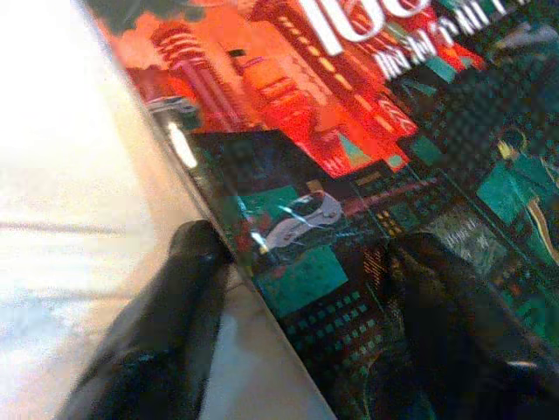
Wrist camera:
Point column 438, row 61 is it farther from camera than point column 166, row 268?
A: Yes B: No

A

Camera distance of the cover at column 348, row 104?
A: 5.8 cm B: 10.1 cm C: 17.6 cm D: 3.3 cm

B

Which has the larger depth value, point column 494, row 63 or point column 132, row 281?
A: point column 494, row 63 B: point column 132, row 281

A

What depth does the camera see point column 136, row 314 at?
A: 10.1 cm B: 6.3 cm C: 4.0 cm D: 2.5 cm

B

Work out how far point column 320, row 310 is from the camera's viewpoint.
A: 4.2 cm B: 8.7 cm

B

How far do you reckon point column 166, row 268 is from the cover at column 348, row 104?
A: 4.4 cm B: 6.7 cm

B

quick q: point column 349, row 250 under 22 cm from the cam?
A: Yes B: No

A

